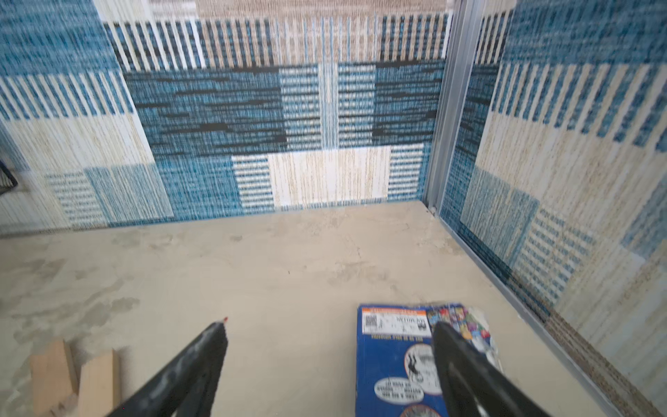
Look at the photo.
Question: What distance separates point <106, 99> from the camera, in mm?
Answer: It's about 396 mm away.

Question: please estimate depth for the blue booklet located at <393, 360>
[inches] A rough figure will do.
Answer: The blue booklet located at <393, 360> sits about 8 in away.

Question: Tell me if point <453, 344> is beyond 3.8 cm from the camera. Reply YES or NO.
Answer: YES

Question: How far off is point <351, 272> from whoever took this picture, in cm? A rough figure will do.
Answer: I'd estimate 34 cm.

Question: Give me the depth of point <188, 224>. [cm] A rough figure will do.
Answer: Around 46 cm.

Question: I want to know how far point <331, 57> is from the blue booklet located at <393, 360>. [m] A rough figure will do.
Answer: Somewhere around 0.42 m.

